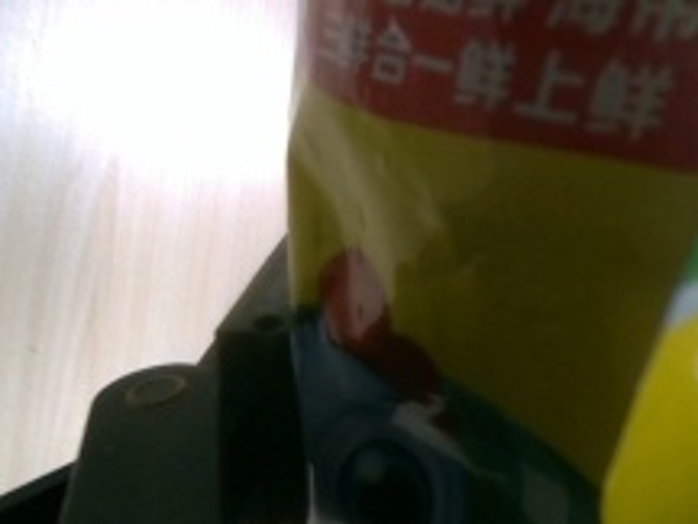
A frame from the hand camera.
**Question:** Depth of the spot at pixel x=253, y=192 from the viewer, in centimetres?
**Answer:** It's 41.7 centimetres away.

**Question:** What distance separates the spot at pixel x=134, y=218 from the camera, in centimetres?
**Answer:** About 29.2 centimetres.

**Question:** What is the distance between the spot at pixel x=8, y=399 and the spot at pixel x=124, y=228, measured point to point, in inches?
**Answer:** The distance is about 3.0 inches.

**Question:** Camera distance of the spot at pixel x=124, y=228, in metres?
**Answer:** Close to 0.286 metres.

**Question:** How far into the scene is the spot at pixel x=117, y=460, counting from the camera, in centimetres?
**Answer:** About 6.6 centimetres.

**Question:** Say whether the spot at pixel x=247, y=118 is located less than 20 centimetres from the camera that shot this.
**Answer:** no

